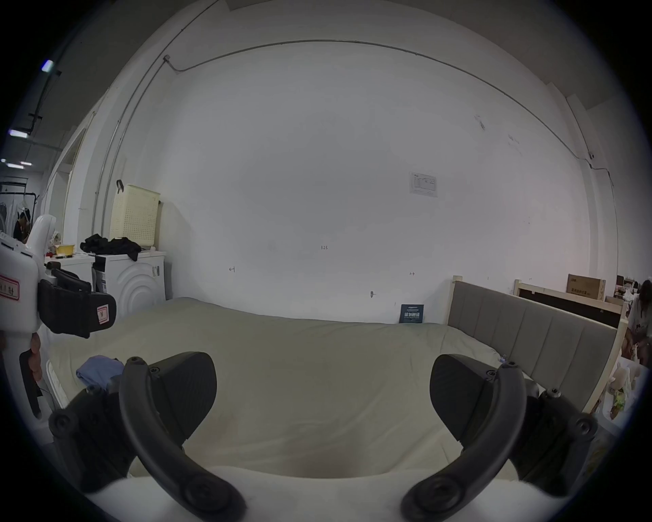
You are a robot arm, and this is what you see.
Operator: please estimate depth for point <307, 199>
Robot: approx. 122.9 cm
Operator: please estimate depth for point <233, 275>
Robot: approx. 126.4 cm
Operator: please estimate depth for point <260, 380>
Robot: approx. 53.8 cm
